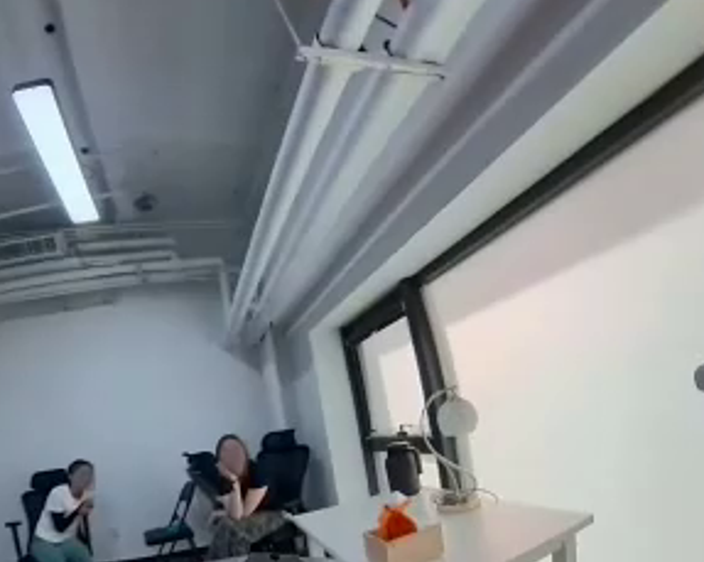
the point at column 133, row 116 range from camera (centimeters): 225.1
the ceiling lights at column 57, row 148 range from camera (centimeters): 166.1
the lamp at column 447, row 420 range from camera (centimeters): 115.8
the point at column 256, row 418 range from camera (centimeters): 335.0
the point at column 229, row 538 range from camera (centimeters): 174.2
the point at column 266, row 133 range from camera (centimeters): 279.3
